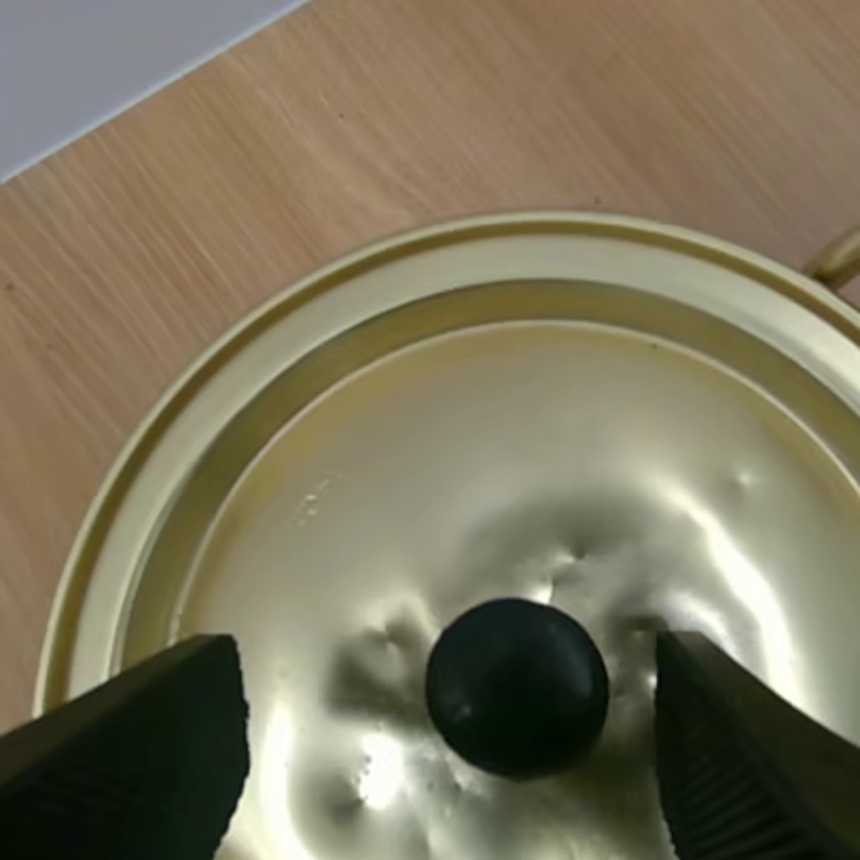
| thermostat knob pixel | can't see any thermostat knob |
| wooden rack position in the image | not in frame |
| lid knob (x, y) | (517, 687) |
